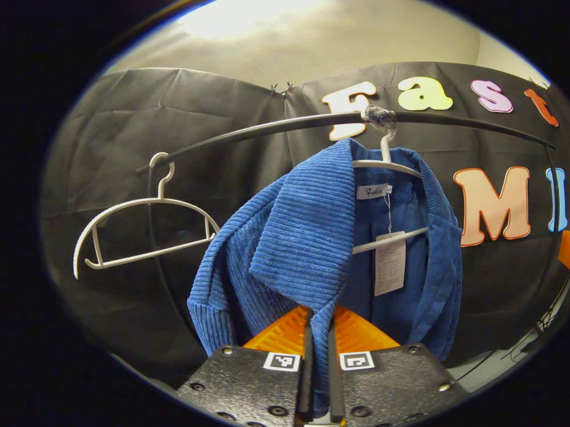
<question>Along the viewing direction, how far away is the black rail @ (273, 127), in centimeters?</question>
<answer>About 21.4 cm</answer>
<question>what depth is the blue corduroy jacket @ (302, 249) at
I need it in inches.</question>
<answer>About 4.3 in</answer>
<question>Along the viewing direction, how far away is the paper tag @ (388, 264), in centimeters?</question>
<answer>About 19.0 cm</answer>
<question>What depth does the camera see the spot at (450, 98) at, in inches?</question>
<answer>About 14.7 in</answer>
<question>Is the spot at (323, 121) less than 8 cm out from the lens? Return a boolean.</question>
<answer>False</answer>
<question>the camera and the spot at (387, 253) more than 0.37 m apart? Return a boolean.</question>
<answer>False</answer>
